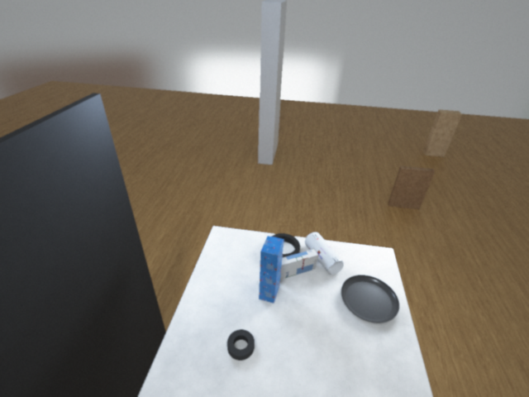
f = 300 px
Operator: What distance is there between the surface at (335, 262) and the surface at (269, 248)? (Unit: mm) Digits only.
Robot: 236
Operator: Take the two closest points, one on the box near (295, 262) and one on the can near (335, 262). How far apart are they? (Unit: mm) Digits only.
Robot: 12
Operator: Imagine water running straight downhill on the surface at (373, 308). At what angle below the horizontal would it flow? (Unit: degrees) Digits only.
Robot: 0
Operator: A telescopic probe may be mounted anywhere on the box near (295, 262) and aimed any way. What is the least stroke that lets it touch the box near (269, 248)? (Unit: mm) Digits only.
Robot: 16
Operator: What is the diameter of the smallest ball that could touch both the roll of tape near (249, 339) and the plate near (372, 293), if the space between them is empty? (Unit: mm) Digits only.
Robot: 246
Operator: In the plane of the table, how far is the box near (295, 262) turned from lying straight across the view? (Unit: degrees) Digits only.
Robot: 22
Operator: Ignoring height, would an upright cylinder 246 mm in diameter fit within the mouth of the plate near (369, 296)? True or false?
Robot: False.
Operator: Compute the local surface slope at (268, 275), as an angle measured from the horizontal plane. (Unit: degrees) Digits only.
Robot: 90
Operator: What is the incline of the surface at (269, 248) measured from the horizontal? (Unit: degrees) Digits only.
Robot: 2
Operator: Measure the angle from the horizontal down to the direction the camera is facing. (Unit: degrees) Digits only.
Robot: 35
